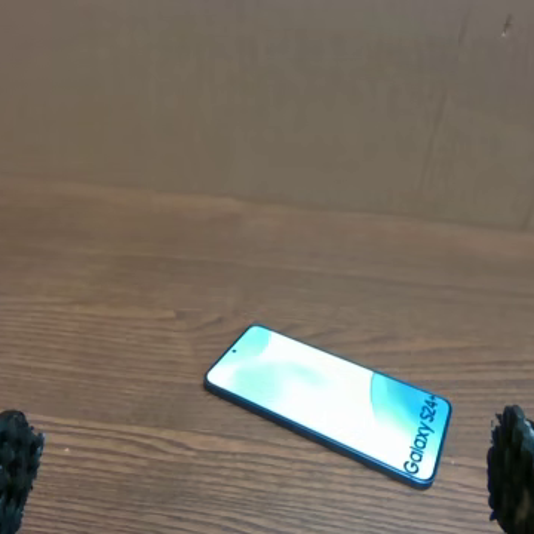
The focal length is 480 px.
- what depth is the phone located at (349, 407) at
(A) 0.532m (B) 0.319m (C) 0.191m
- B
